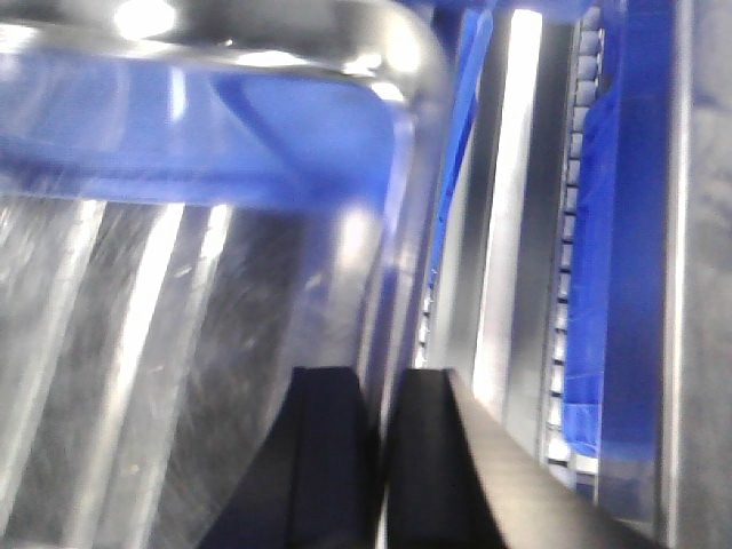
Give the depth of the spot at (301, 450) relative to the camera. about 8.8 cm
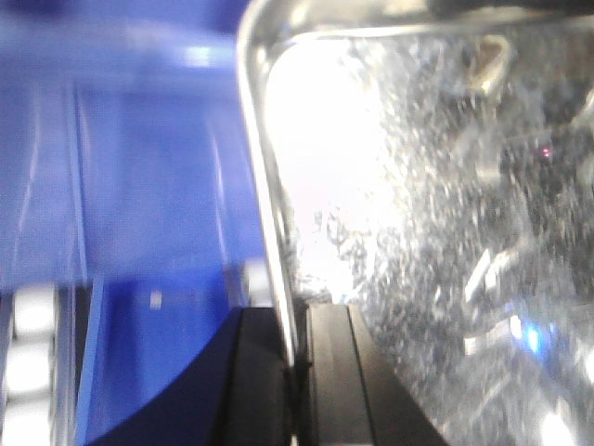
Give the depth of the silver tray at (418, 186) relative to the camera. about 16.2 cm
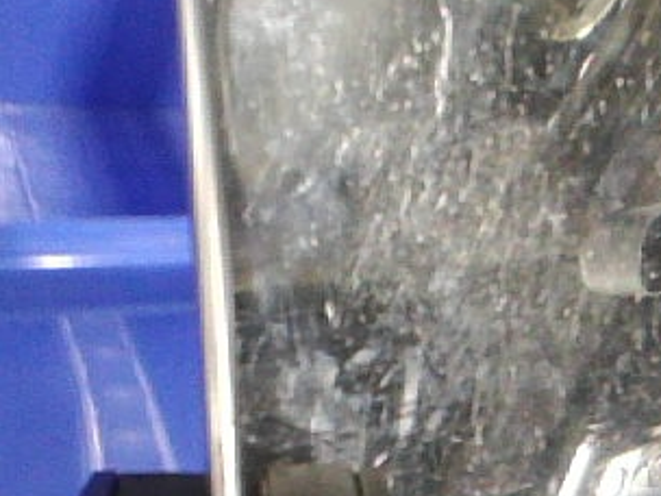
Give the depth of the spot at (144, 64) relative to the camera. about 54.9 cm
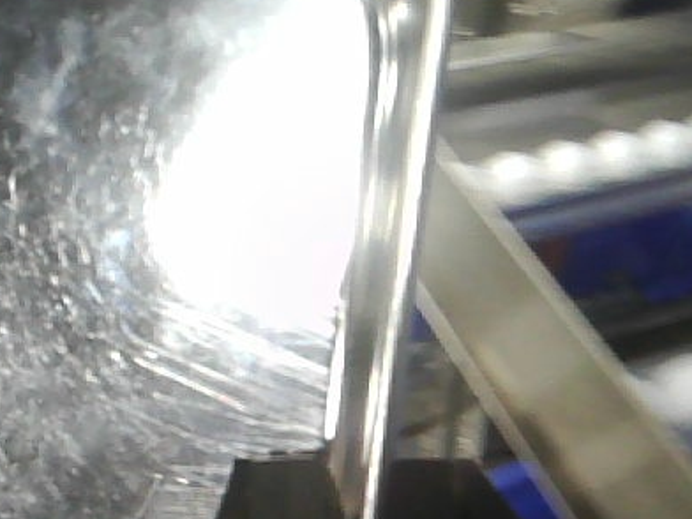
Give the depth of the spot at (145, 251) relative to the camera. about 17.1 cm
